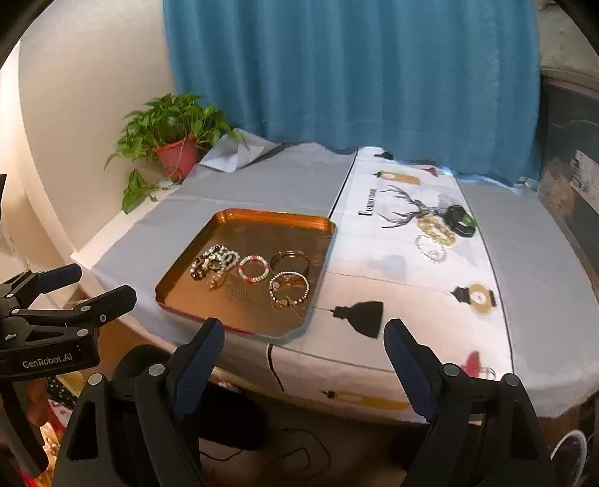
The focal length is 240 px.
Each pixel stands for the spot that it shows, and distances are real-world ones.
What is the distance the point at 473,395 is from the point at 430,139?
71.2 cm

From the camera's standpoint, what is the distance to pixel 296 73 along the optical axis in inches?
24.36

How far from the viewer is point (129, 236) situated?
0.495 meters

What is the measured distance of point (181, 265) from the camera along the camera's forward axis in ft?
1.255

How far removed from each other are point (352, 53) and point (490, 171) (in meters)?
0.545

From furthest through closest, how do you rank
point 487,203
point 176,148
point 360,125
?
point 360,125
point 176,148
point 487,203

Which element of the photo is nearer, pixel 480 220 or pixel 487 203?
pixel 480 220

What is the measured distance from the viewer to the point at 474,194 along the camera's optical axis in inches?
19.91

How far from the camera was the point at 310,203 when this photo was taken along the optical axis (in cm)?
50.7

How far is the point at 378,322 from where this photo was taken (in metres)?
0.272

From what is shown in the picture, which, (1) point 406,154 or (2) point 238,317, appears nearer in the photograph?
(2) point 238,317

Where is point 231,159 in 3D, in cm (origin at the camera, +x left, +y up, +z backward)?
(21.7, 27.1, -70.6)

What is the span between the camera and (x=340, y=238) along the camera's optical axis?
0.407 meters

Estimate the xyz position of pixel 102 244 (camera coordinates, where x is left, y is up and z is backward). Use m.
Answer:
(0.546, 0.007, -0.493)

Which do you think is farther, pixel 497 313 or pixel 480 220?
pixel 480 220

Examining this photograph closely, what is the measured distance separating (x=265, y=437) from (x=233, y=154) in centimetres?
89.9

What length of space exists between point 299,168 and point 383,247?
392 millimetres

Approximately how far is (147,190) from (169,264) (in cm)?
45.3

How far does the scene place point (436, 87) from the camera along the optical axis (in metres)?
0.466

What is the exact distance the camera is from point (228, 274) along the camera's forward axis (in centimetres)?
36.3

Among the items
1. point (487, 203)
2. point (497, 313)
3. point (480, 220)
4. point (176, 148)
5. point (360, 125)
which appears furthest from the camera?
point (360, 125)

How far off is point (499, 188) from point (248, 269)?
29.87 inches

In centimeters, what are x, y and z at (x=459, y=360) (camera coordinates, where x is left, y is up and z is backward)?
(-19.2, -13.7, -21.1)
